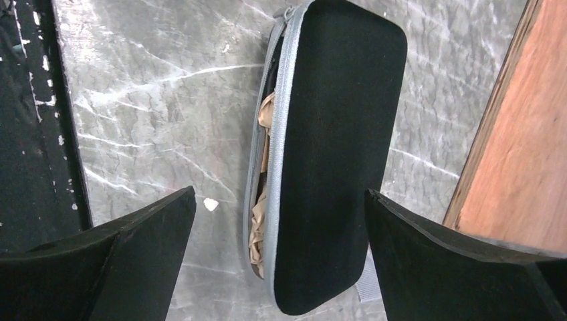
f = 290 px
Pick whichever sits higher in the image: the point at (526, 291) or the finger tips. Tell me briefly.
In the image, the finger tips appear higher than the point at (526, 291).

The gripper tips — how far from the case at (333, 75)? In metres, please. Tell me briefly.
The gap is 0.07 meters.

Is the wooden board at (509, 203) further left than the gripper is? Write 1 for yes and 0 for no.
0

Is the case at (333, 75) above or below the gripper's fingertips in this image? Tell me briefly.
In the image, the case at (333, 75) is above the gripper's fingertips.

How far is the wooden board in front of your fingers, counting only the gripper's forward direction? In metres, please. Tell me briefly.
It's 0.06 meters.

